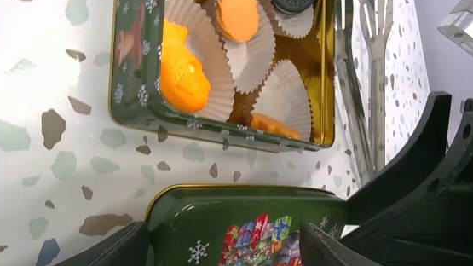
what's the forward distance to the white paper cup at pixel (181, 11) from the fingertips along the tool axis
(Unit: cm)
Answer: around 13.7 cm
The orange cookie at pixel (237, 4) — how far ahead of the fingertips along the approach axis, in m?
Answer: around 0.173 m
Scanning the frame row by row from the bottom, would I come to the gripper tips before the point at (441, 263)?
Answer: no
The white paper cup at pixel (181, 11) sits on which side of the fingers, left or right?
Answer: left
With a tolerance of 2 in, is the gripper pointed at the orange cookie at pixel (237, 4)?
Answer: yes
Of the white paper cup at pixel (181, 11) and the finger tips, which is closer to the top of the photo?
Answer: the white paper cup at pixel (181, 11)
